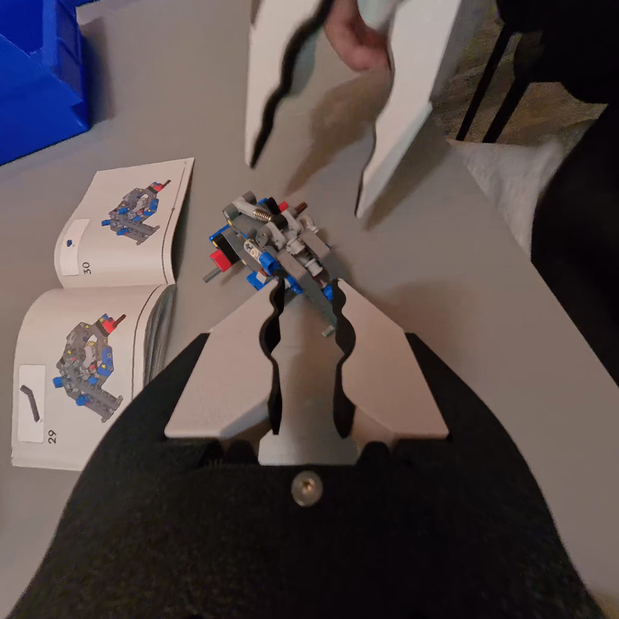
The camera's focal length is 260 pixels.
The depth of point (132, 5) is 349 mm.
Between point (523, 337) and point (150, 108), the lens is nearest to point (523, 337).
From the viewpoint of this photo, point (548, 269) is 201 mm away.
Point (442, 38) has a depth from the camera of 115 mm.
